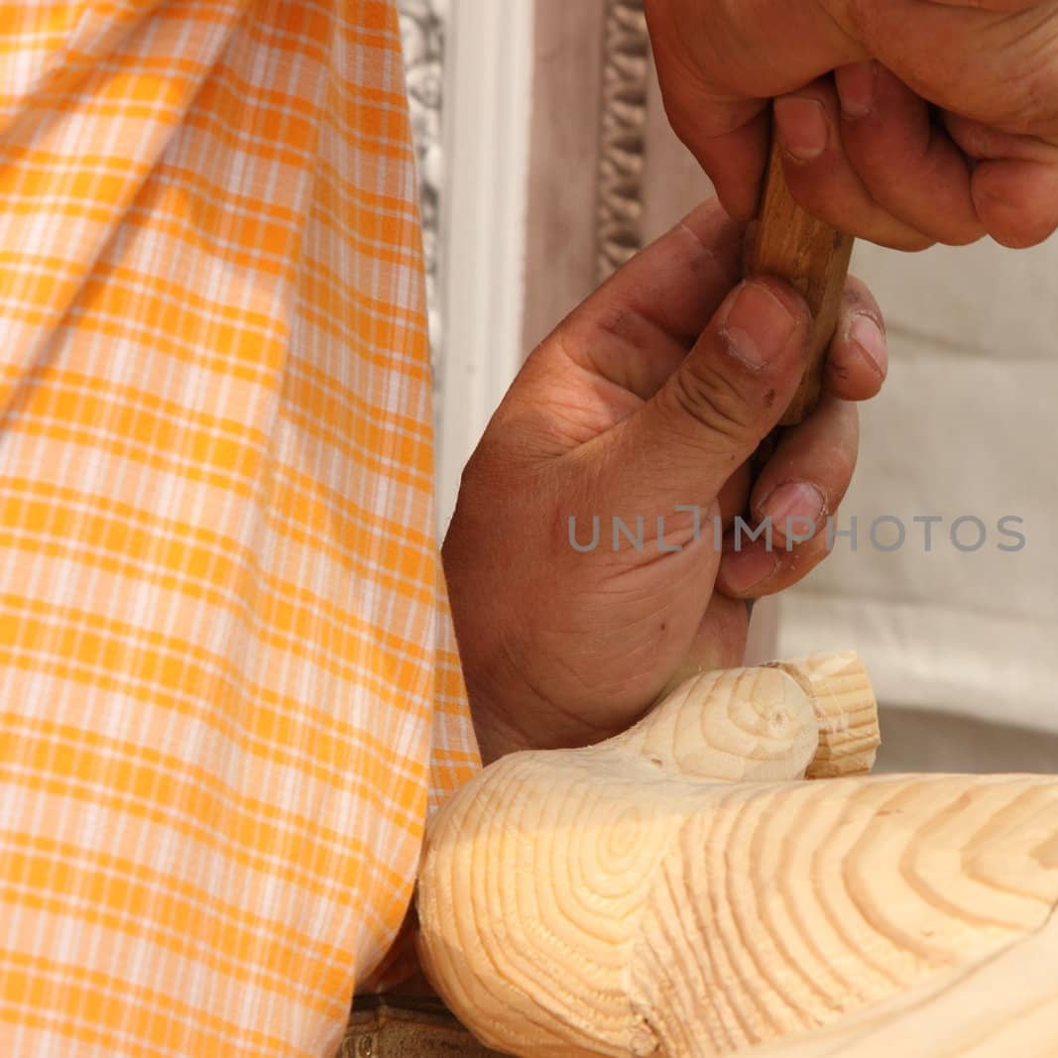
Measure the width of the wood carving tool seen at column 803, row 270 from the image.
~2.7 centimetres
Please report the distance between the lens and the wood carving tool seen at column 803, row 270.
~57.4 centimetres
